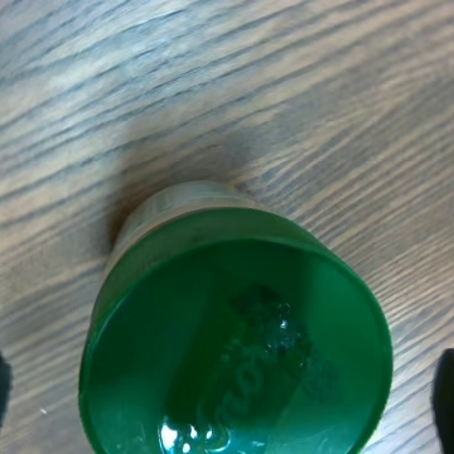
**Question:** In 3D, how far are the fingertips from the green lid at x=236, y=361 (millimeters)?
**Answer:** About 14 millimeters from the green lid at x=236, y=361.

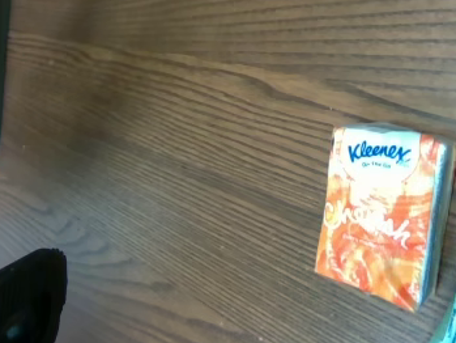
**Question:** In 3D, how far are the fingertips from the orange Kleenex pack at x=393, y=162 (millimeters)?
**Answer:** About 100 millimeters from the orange Kleenex pack at x=393, y=162.

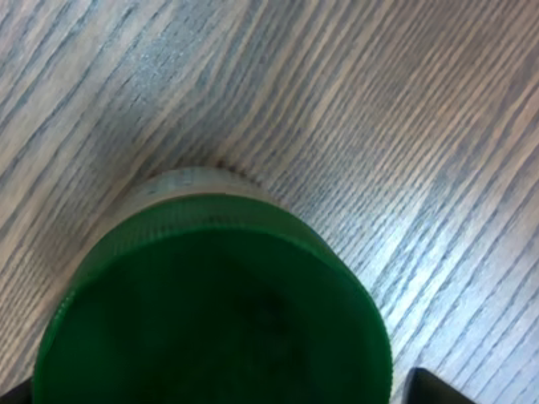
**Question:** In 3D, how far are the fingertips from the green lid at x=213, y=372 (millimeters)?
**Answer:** About 22 millimeters from the green lid at x=213, y=372.

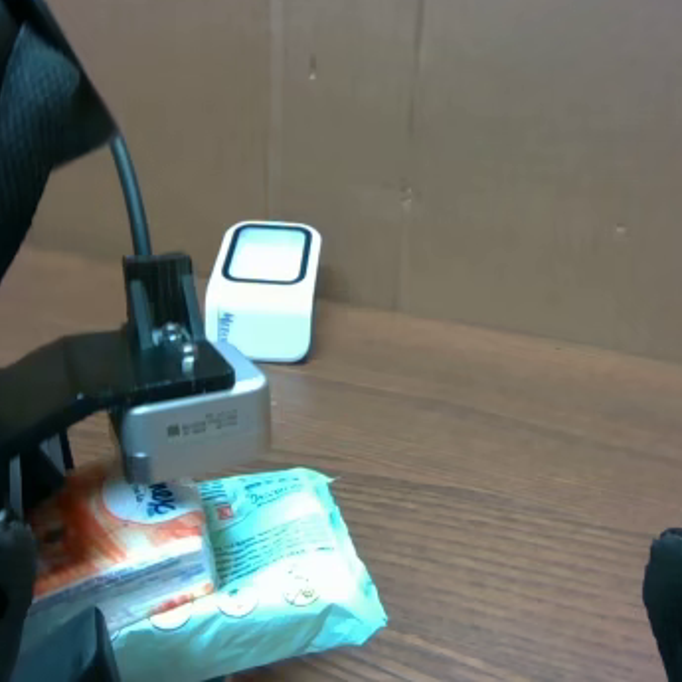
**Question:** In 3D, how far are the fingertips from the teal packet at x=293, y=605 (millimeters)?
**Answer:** About 106 millimeters from the teal packet at x=293, y=605.

